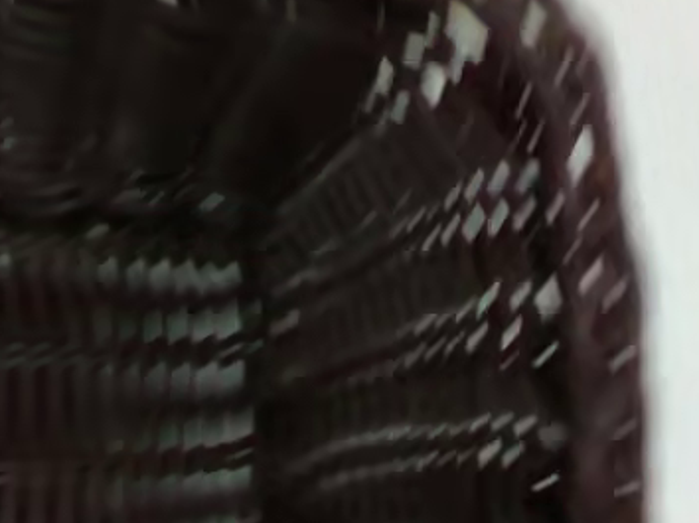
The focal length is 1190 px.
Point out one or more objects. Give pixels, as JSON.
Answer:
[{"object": "black basket", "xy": [30, 399]}]

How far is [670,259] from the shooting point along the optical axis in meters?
0.408

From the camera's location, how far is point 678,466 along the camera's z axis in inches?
15.45

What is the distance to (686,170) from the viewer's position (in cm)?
42.1

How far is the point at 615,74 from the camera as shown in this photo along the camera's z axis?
0.410m
